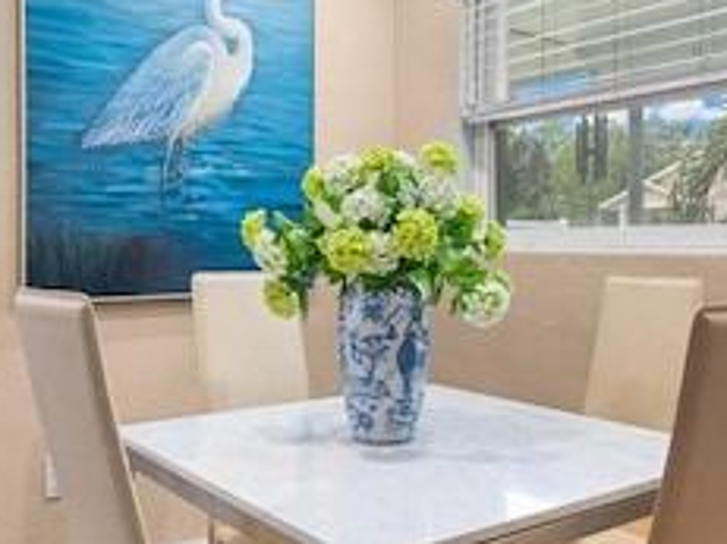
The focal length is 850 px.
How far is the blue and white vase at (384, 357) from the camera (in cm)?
165.8
